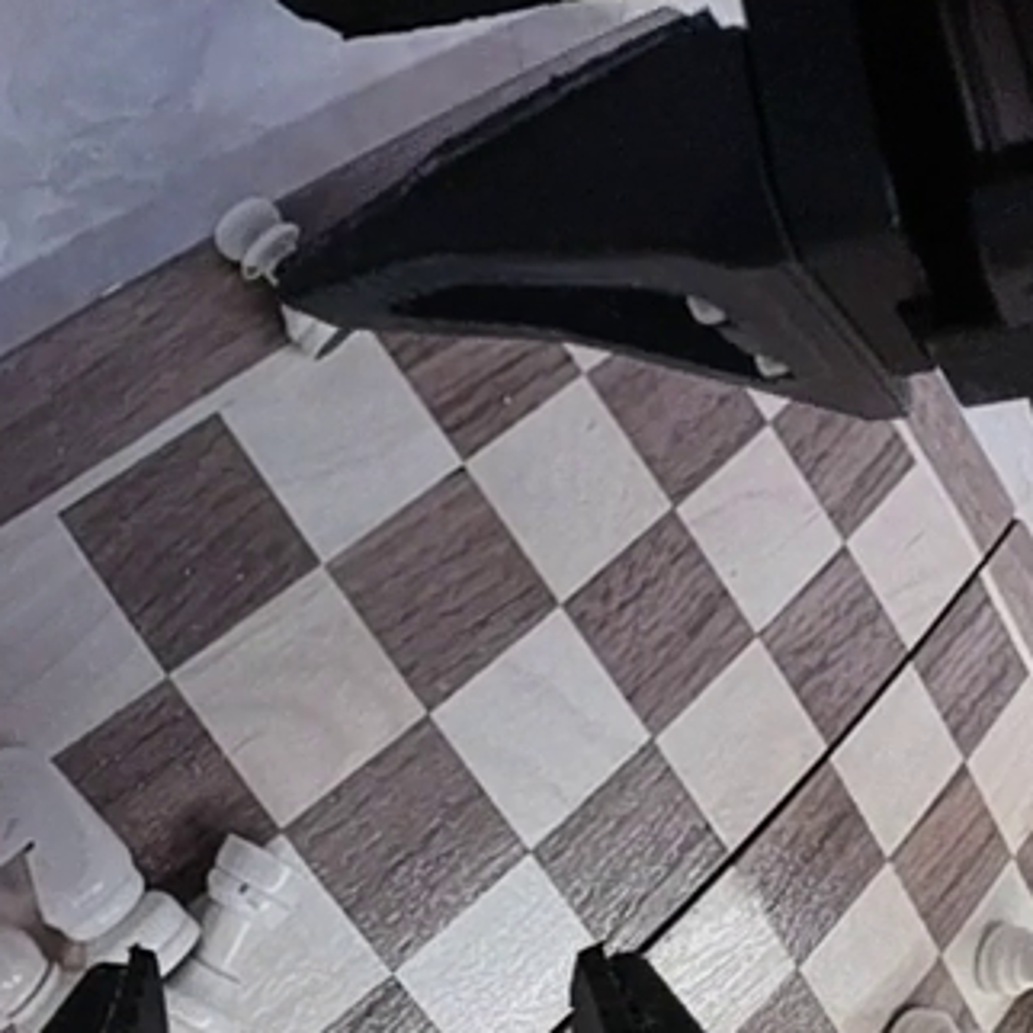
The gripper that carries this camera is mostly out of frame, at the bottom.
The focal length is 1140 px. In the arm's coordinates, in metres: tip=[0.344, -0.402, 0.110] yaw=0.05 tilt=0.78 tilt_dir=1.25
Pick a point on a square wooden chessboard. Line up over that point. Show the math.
Square wooden chessboard: at (383, 704)
Spot straight below the gripper: (220, 916)
Error right in the image ≈ 0.030 m
Error up in the image ≈ 0.032 m
Image right, in the arm's axes = (cos(yaw), sin(yaw)) = (cos(0.05), sin(0.05)) = (0.999, 0.050)
Image up, in the arm's axes = (-sin(yaw), cos(yaw)) = (-0.050, 0.999)
Move = error right × image right + error up × image up = 0.030 × (0.999, 0.050) + 0.032 × (-0.050, 0.999) = (0.028, 0.033) m
Goal = tip + move = (0.344, -0.402) + (0.028, 0.033) = (0.372, -0.369) m
Distance to move = √(0.028² + 0.033²) = 0.043 m
Already lined up (within 0.02 m)? 0.043 ≥ 0.02, so no
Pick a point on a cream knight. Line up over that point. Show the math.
Cream knight: at (30, 826)
Spot straight below the gripper: (220, 916)
Error right in the image ≈ -0.026 m
Error up in the image ≈ 0.013 m
Image right, in the arm's axes = (cos(yaw), sin(yaw)) = (cos(0.05), sin(0.05)) = (0.999, 0.050)
Image up, in the arm's axes = (-sin(yaw), cos(yaw)) = (-0.050, 0.999)
Move = error right × image right + error up × image up = -0.026 × (0.999, 0.050) + 0.013 × (-0.050, 0.999) = (-0.027, 0.012) m
Goal = tip + move = (0.344, -0.402) + (-0.027, 0.012) = (0.317, -0.390) m
Distance to move = √((-0.027)² + 0.012²) = 0.030 m
Already lined up (within 0.02 m)? 0.030 ≥ 0.02, so no
